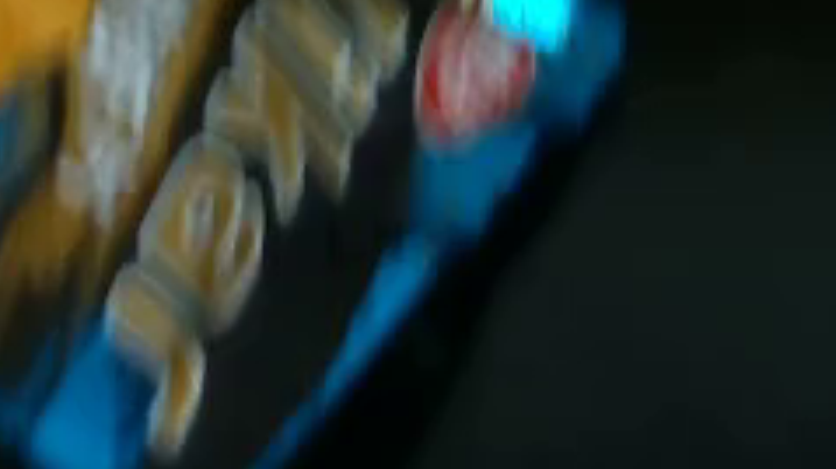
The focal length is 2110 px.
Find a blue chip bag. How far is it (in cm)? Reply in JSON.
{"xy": [162, 264], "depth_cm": 38.7}
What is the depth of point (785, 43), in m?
0.459
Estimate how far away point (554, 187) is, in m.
0.441
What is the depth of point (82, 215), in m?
0.392
